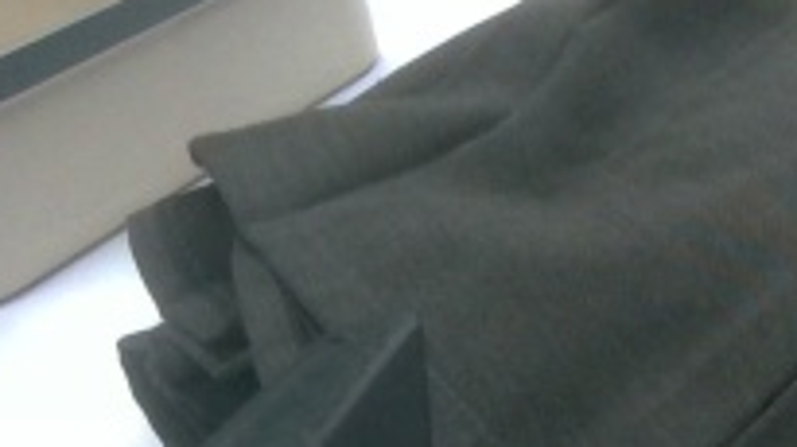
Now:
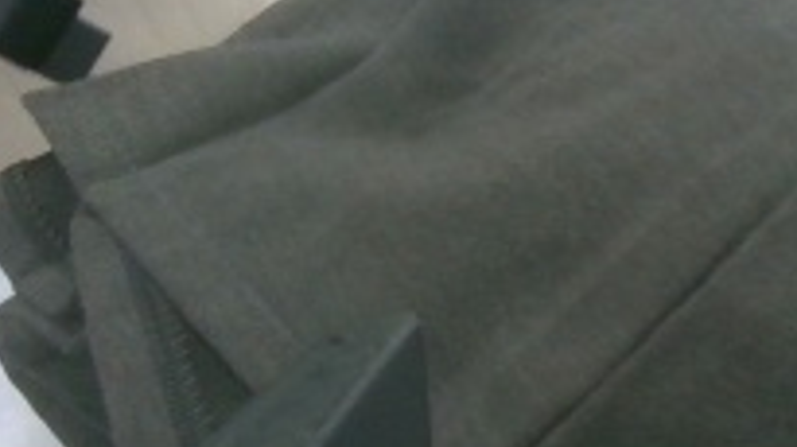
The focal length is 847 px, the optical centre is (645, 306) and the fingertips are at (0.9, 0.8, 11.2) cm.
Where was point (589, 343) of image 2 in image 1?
[719, 403]
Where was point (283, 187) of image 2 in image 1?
[429, 238]
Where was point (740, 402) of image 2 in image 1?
out of view
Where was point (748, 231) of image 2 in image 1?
out of view
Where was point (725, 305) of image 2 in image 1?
out of view
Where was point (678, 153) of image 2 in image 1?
out of view
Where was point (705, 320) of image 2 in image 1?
out of view
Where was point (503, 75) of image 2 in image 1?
[629, 145]
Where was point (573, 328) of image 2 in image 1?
[704, 388]
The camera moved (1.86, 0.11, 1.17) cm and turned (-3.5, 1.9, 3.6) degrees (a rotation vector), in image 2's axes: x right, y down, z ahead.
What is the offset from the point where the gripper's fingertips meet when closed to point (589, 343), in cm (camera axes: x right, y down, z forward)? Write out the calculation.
In image 1: (719, 403)
Lens distortion: small
Without the rotation = (719, 403) rotated by (3.5, -1.9, -3.6) degrees = (695, 347)
Parallax in x = 695 - 589 = 106 px
Pixels from centre = 695 - 645 = 50 px
Depth = (focal length · move right - pixels from centre · move ahead) / parallax = (847 · 1.86 - 50 · 1.17) / 106 = (1575.42 - 58.5) / 106 = 1516.92 / 106 = 14.3 cm
Right of the camera = (x - centre x) · depth / focal length = (589 - 645) · 14.3 / 847 = -0.9 cm
Down from the camera = (y - centre y) · depth / focal length = (343 - 306) · 14.3 / 847 = 0.6 cm
From the fingertips = (right, down, depth) - fingertips = (-0.9, 0.6, 14.3) - (0.9, 0.8, 11.2) = (-1.8, -0.2, 3.1) cm
Would closing now pinch that exact spot? no
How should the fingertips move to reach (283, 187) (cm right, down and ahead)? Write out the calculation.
In image 1: (429, 238)
Lens distortion: small
Without the rotation = (429, 238) rotated by (3.5, -1.9, -3.6) degrees = (392, 200)
Parallax in x = 392 - 283 = 109 px
Pixels from centre = 392 - 645 = -253 px
Depth = (focal length · move right - pixels from centre · move ahead) / parallax = (847 · 1.86 - (-253) · 1.17) / 109 = (1575.42 - (-296.01)) / 109 = 1871.43 / 109 = 17.2 cm
Right of the camera = (x - centre x) · depth / focal length = (283 - 645) · 17.2 / 847 = -7.4 cm
Down from the camera = (y - centre y) · depth / focal length = (187 - 306) · 17.2 / 847 = -2.4 cm
From the fingertips = (right, down, depth) - fingertips = (-7.4, -2.4, 17.2) - (0.9, 0.8, 11.2) = (-8.3, -3.2, 6.0) cm
Would closing now pinch that exact spot? no
